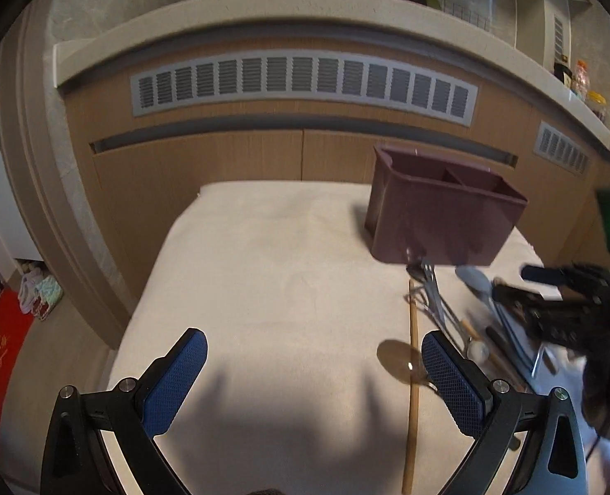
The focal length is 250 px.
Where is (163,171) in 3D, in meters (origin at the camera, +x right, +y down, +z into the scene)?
(-0.264, -0.143, 0.406)

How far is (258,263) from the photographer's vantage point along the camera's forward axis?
0.263 m

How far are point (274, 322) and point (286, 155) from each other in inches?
11.34

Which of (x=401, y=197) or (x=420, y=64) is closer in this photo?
(x=401, y=197)

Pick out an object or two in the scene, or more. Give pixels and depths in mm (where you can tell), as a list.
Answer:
- wooden chopstick (412, 388): 161 mm
- red mat (3, 347)

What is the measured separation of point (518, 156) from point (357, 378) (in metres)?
0.531

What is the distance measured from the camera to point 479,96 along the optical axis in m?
0.304

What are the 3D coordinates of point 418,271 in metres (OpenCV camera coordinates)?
(0.123, 0.026, 0.256)

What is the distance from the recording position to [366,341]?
0.196 m

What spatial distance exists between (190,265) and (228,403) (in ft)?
0.511

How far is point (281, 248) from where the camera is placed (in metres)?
0.282

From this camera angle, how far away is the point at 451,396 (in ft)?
0.232

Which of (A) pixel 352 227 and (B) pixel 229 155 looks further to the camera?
(B) pixel 229 155

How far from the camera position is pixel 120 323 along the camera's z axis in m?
0.546

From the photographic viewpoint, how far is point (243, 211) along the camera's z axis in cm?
33.9

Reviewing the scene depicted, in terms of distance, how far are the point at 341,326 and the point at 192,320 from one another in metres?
0.132

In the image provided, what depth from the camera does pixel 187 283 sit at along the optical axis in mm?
237
